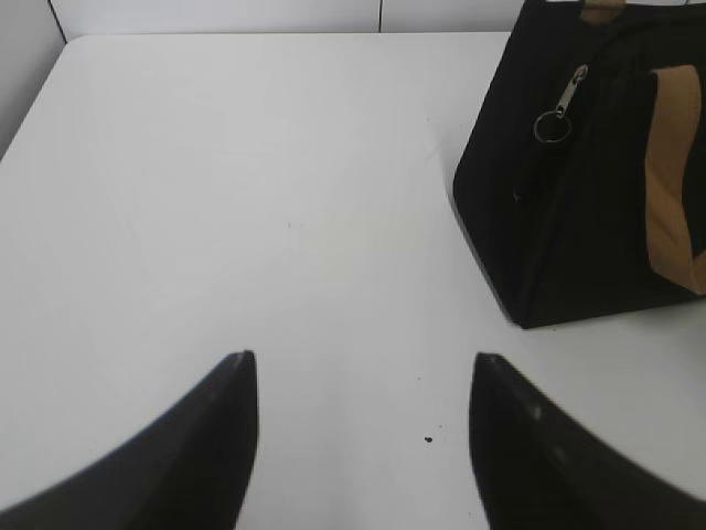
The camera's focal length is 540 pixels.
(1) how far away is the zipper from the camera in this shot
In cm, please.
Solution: 34.0 cm.
